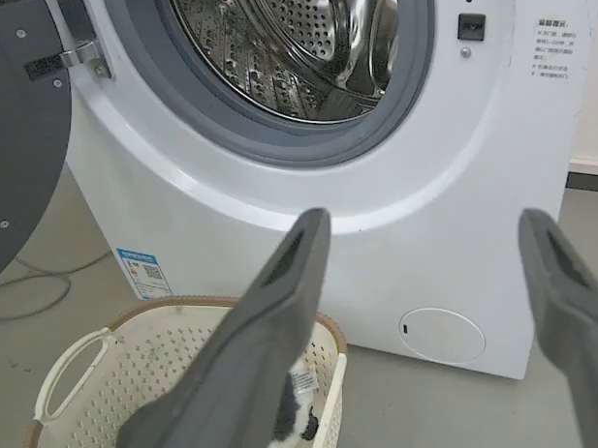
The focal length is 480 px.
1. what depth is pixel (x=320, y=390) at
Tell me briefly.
Pixel (x=320, y=390) has a depth from the camera of 57.3 cm.
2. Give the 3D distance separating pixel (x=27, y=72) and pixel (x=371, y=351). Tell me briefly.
Pixel (x=27, y=72) and pixel (x=371, y=351) sit about 54.9 cm from each other.
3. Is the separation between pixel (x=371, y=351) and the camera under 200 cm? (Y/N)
Y
